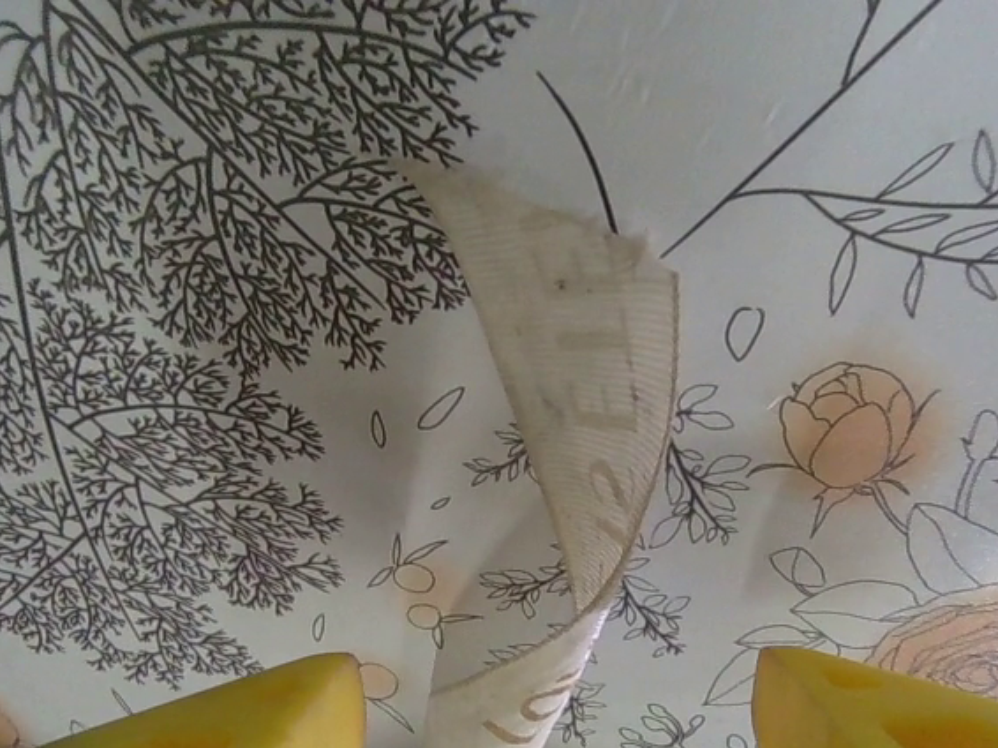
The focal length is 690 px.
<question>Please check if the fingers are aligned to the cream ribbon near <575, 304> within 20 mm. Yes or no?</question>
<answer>No</answer>
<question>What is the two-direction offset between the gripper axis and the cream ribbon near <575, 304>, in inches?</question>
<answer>Right: 0.1 in, up: 2.0 in</answer>
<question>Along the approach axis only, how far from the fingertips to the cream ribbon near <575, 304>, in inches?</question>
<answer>0.3 in</answer>
